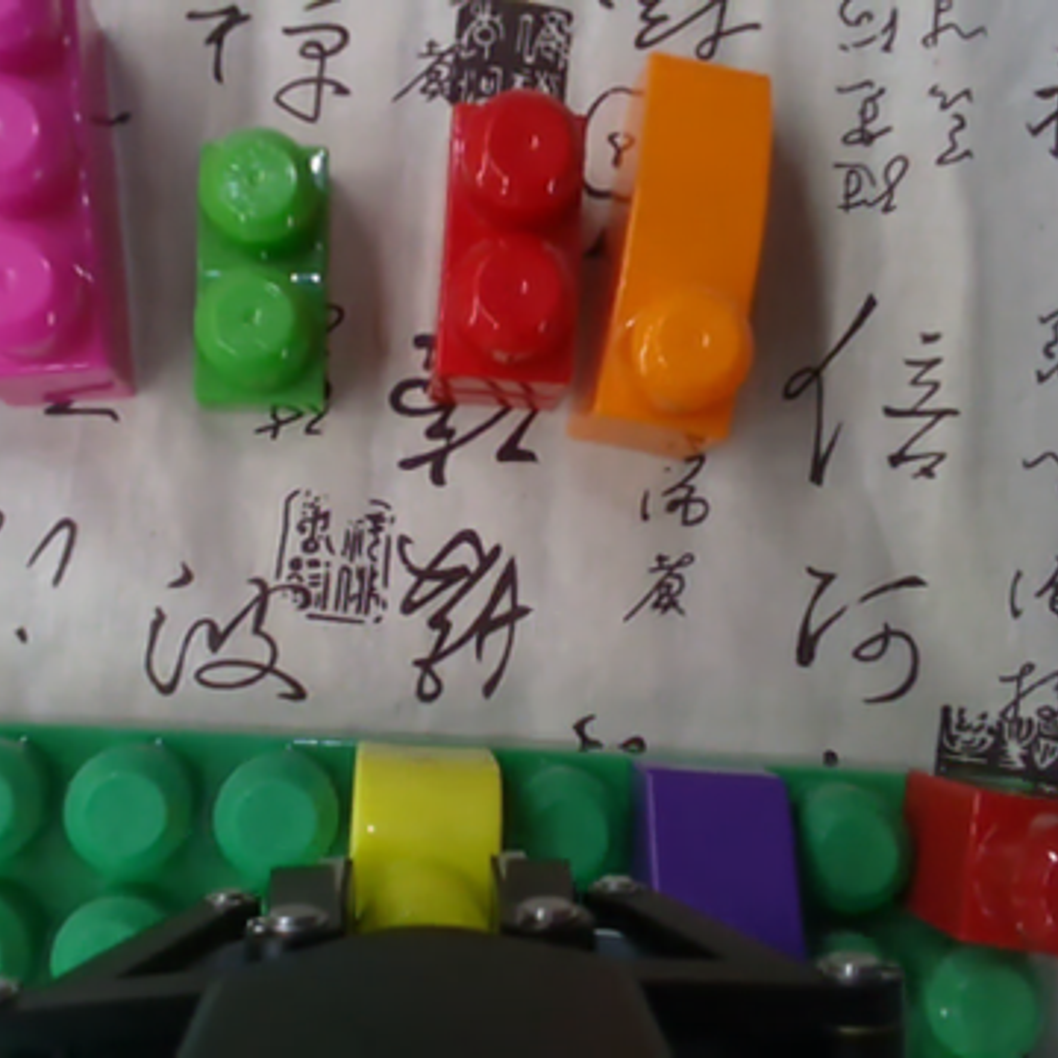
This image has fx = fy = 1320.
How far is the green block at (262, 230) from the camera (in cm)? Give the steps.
True size ≈ 6.2 cm
Opposite edges: (259, 405), (265, 129)
Size in the image = √((265 − 259)² + (405 − 129)²) = 276 px
Depth = focal length × true size / size in the image = 1320 × 6.2 / 276 = 29.7 cm
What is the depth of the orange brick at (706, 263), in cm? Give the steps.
True size ≈ 3.3 cm
Opposite edges: (615, 245), (757, 273)
Size in the image = √((757 − 615)² + (273 − 245)²) = 145 px
Depth = focal length × true size / size in the image = 1320 × 3.3 / 145 = 30.0 cm
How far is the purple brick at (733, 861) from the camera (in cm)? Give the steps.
True size ≈ 3.3 cm
Opposite edges: (636, 861), (794, 861)
Size in the image = 794 − 636 = 158 px
Depth = focal length × true size / size in the image = 1320 × 3.3 / 158 = 27.6 cm
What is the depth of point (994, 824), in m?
0.27
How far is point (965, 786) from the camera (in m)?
0.28
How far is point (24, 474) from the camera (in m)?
0.32
